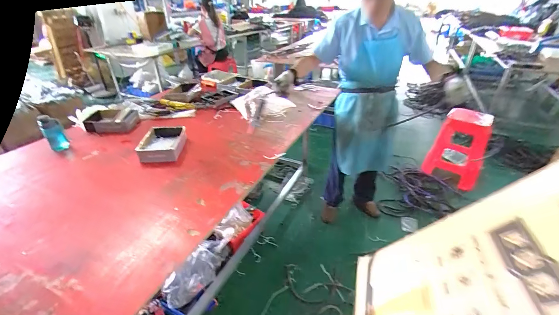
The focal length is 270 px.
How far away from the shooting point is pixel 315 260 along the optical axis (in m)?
1.679

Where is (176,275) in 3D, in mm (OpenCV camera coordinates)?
(-537, 616, 1416)

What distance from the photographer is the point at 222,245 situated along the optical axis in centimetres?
161.0

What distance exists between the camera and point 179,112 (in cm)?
161.4

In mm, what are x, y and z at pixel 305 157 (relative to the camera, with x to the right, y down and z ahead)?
(235, 2, 2486)

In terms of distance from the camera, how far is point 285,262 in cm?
167.9

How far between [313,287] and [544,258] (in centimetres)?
136.7

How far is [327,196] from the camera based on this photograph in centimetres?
215.1

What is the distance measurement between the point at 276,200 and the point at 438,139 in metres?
1.602

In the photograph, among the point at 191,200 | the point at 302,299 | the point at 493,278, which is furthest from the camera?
the point at 302,299

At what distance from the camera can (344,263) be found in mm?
1756

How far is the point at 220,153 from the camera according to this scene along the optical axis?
1.386 meters

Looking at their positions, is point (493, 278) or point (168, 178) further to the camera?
point (168, 178)

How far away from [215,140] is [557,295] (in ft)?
4.472

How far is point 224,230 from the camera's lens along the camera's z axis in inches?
65.56

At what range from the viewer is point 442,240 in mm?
485

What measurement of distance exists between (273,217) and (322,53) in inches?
47.38

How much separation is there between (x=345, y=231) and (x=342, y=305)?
594 mm

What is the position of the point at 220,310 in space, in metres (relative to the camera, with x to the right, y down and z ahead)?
(-0.310, 0.811, 1.437)

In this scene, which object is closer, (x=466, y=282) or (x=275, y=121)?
(x=466, y=282)

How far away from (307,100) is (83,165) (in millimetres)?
1314

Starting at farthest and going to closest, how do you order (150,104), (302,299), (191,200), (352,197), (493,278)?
(352,197), (150,104), (302,299), (191,200), (493,278)

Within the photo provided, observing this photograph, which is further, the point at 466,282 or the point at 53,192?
the point at 53,192
